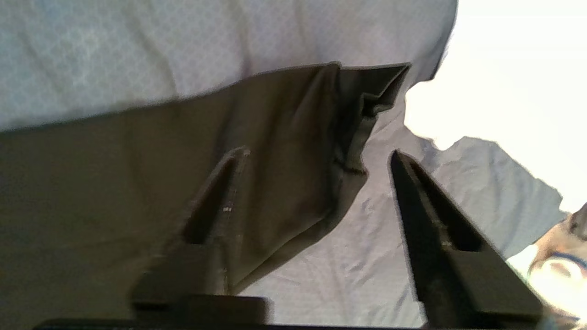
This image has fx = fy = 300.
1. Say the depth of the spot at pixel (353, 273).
The z-distance from the camera to the spot at pixel (353, 273) is 30.8 cm.
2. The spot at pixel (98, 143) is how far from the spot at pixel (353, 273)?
The spot at pixel (98, 143) lies at a distance from the spot at pixel (353, 273) of about 25.5 cm.
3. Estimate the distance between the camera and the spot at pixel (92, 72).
The spot at pixel (92, 72) lies at roughly 18.8 cm from the camera.
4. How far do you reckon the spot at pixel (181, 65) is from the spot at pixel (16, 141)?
The 3D distance between the spot at pixel (181, 65) and the spot at pixel (16, 141) comes to 10.8 cm.
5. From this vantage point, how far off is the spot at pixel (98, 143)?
The distance from the camera to the spot at pixel (98, 143) comes out to 18.5 cm.
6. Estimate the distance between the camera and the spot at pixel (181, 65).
Along the camera's viewing axis, the spot at pixel (181, 65) is 21.4 cm out.
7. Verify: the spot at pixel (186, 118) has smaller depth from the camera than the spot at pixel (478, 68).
yes
